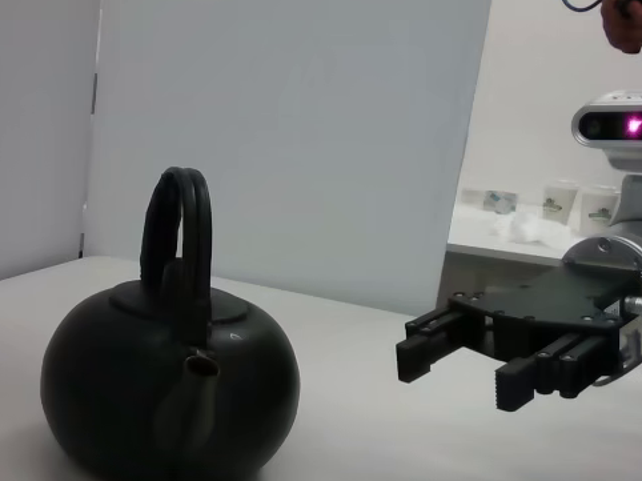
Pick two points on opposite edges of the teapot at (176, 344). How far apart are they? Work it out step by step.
True size ≈ 11.8 cm
Endpoints: (101, 293), (292, 424)
Size in pixels = √((292 − 101)² + (424 − 293)²) = 232 px
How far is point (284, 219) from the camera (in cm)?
85.5
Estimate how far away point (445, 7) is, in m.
0.773
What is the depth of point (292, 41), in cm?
82.0
